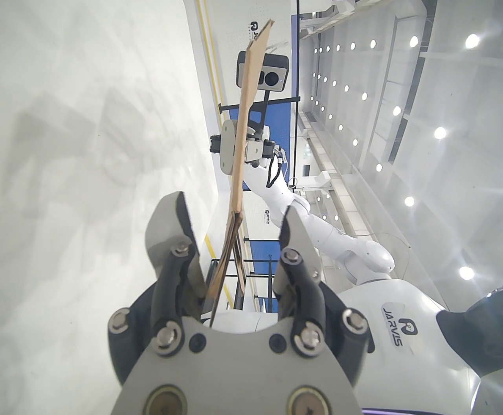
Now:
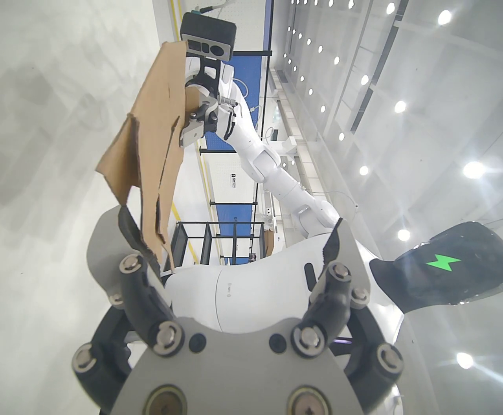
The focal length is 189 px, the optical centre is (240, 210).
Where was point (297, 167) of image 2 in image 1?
[333, 200]
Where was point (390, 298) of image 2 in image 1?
[462, 358]
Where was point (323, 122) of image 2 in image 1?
[357, 154]
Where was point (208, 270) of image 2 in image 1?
[245, 317]
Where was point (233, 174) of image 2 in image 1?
[267, 211]
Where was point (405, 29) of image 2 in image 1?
[432, 58]
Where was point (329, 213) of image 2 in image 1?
[378, 254]
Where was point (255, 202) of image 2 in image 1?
hidden
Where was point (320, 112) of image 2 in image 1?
[353, 146]
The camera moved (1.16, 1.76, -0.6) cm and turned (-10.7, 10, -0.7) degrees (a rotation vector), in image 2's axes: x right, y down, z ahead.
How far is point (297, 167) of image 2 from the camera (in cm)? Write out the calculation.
In image 1: (333, 200)
Lens distortion: small
Without the rotation = (333, 200) rotated by (10.7, -10, 0.7) degrees = (297, 167)
Disparity in x = 297 - 297 = 0 px, too small to triangulate
Depth by eye ~ 620.6 cm
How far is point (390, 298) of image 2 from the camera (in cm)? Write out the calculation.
In image 1: (462, 358)
Lens distortion: too large to triangulate
Depth by eye ~ 41.5 cm
